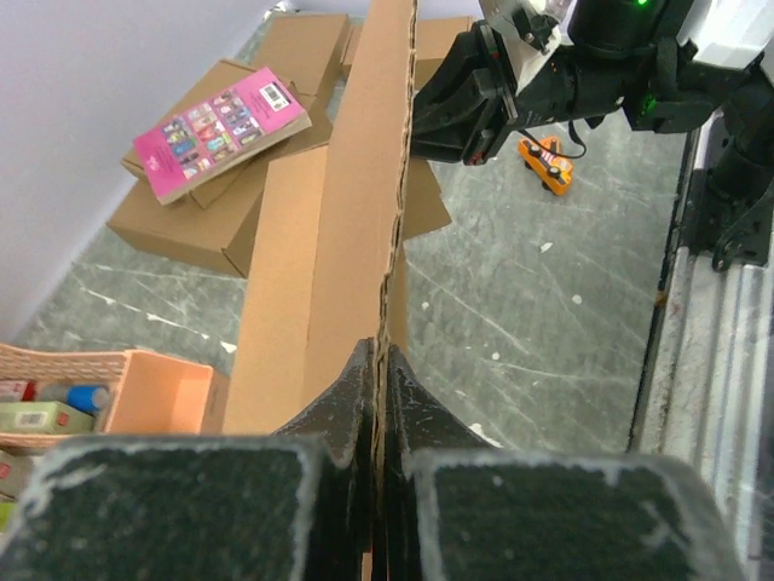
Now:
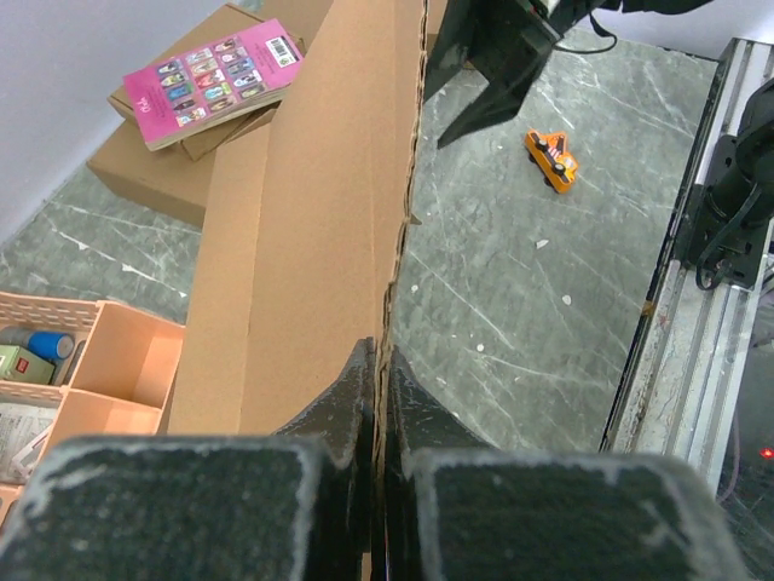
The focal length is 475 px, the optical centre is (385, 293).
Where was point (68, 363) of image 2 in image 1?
[104, 413]
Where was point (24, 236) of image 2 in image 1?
[57, 298]
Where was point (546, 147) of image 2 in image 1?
[539, 152]
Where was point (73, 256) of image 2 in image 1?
[101, 311]
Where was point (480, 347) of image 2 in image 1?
[496, 356]
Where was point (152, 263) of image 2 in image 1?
[175, 309]
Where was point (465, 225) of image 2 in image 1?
[468, 238]
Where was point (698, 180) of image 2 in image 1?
[697, 165]
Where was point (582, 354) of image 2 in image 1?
[598, 351]
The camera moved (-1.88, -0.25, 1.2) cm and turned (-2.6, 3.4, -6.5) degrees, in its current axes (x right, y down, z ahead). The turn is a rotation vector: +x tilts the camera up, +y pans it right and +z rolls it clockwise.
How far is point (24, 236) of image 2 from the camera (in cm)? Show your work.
Match in image 1: (57, 298)
Lens distortion: small
Without the rotation = (57, 298) rotated by (2.6, -3.4, 6.5) degrees = (16, 236)
Shift in x = 16 − 24 = -8 px, too small to triangulate
Depth by eye ≈ 58.2 cm
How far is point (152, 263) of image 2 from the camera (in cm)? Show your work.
Match in image 1: (175, 309)
Lens distortion: small
Without the rotation = (175, 309) rotated by (2.6, -3.4, 6.5) degrees = (141, 261)
Shift in x = 141 − 152 = -11 px
Pixels from centre = 141 − 385 = -244 px
Depth = (focal length × move right − pixels from centre × move ahead) / shift = (475 × (-1.88) − (-244) × 1.2) / (-11) = (-893 − (-292.8)) / (-11) = -600.2 / (-11) = 54.6 cm
